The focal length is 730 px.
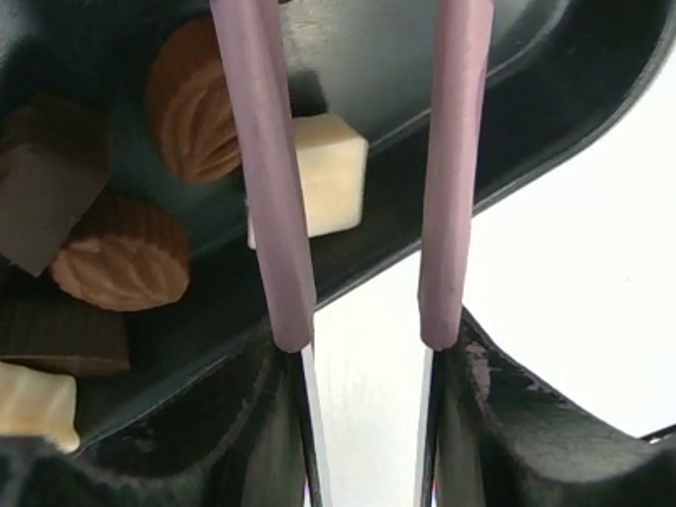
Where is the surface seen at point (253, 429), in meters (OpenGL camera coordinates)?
(-0.009, -0.019, -0.080)

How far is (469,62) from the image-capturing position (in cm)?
8.1

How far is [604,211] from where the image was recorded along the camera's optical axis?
241mm

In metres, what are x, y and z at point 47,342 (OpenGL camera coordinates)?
(-0.064, -0.019, -0.165)

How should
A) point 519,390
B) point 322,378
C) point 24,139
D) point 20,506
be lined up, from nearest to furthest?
point 20,506 → point 519,390 → point 24,139 → point 322,378

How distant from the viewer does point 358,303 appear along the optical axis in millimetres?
228

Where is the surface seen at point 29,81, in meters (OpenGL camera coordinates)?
(-0.061, 0.034, -0.144)

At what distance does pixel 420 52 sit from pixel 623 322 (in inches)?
7.04

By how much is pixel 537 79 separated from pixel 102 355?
0.412 ft

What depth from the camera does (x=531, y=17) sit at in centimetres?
17.5

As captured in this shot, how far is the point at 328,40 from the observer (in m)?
0.161

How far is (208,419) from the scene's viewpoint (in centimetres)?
8.3

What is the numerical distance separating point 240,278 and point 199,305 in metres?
0.012

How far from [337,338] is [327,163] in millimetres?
88

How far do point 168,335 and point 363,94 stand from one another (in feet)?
0.253

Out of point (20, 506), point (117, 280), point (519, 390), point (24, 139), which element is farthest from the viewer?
point (117, 280)

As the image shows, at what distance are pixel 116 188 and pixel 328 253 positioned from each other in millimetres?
52

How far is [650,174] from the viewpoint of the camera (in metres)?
0.237

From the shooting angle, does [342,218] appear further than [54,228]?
Yes

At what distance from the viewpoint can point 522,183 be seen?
0.178 metres

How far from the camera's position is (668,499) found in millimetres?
34

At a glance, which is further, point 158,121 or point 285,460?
point 158,121
